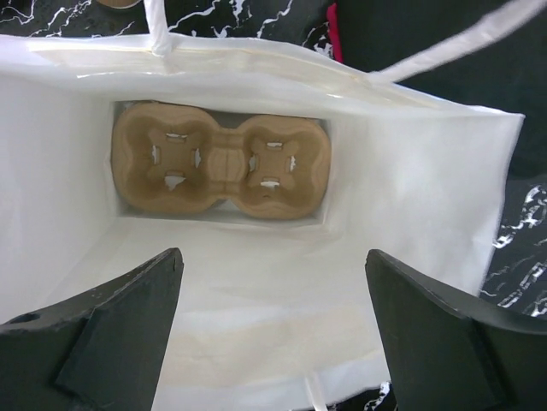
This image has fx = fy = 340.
Q: If I flick the brown cup carrier sideways toward whichever left-or-right border of the image is closest, does it go right or left?
A: Left.
Q: Which half of the photo should I crop off to keep the brown cup carrier, right or left?
A: Right.
